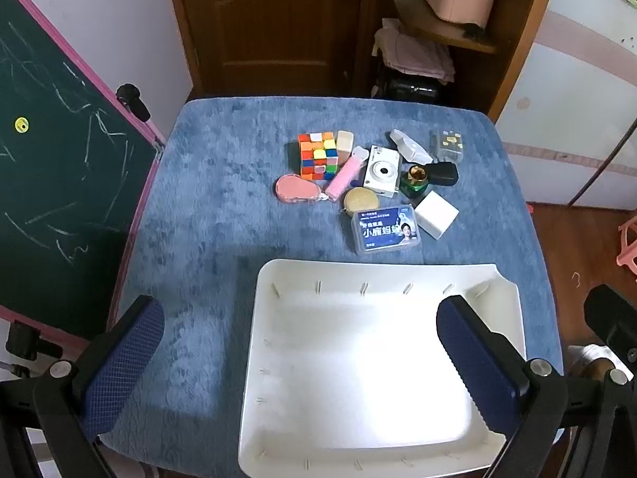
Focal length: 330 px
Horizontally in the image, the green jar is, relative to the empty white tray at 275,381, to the right.
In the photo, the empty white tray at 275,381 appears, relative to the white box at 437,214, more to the left.
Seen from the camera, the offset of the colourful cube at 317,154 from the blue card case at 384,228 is 3.3 inches to the left, 4.1 inches up and 2.0 inches forward.
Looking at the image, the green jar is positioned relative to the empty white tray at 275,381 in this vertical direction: up.
